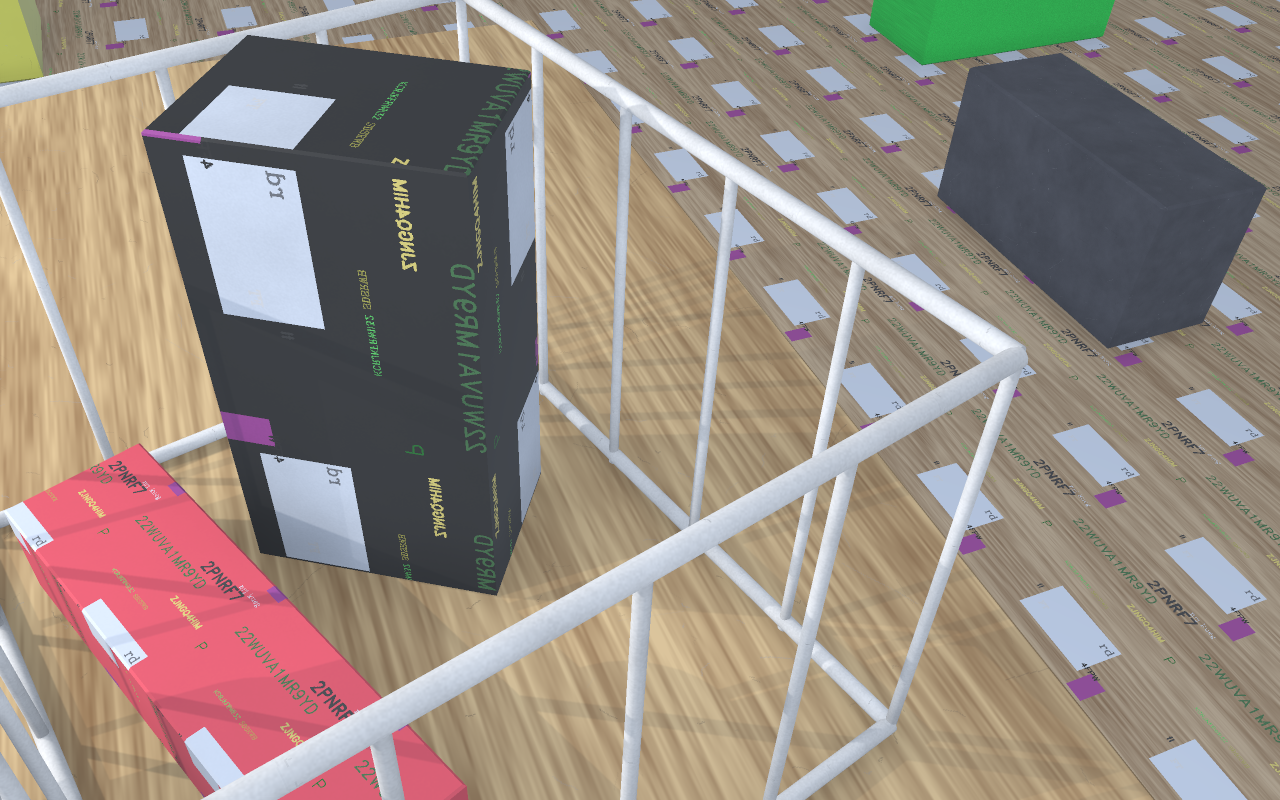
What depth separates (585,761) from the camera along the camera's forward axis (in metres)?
0.355

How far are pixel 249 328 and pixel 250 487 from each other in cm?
7.4

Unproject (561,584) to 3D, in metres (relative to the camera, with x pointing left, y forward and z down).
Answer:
(0.029, 0.408, 0.068)

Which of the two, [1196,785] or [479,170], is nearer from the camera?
[479,170]

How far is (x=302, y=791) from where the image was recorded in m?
0.301

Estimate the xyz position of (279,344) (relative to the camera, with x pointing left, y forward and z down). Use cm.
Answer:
(11.0, 33.9, -1.7)

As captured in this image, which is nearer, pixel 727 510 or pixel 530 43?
pixel 727 510

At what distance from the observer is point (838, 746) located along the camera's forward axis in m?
0.363

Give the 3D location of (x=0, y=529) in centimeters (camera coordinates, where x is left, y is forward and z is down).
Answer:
(23.9, 41.6, 4.8)

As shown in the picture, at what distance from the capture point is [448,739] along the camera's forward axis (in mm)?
359

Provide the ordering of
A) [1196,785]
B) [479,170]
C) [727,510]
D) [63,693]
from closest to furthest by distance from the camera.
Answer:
[727,510], [479,170], [63,693], [1196,785]

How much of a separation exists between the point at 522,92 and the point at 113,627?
203 mm

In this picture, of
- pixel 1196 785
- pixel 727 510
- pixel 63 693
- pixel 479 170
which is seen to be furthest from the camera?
pixel 1196 785

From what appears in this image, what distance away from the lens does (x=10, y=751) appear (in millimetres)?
350

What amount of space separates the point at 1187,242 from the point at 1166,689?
0.659 meters

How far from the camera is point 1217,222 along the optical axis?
1540mm

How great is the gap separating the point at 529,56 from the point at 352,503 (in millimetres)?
438

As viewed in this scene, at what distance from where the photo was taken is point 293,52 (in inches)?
13.19

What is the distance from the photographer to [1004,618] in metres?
0.405

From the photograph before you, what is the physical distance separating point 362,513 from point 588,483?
3.83 inches

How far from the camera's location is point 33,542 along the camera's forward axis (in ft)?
1.185

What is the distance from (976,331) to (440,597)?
0.222 meters

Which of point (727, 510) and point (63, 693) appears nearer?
point (727, 510)
